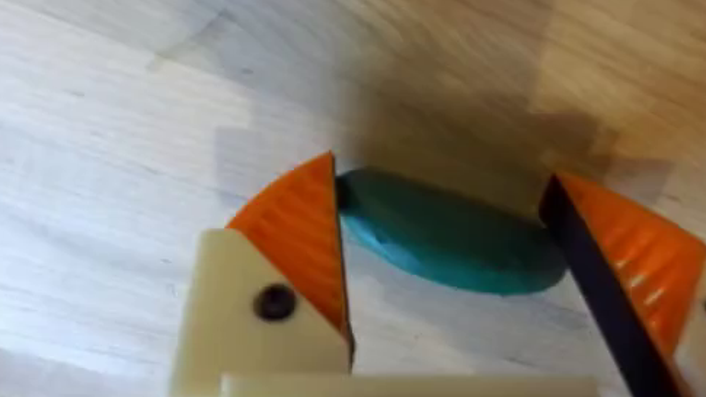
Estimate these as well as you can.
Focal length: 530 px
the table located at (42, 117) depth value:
17.3 cm
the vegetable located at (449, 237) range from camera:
18.3 cm
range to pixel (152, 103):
17.2 cm
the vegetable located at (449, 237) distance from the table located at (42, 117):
14.4 cm
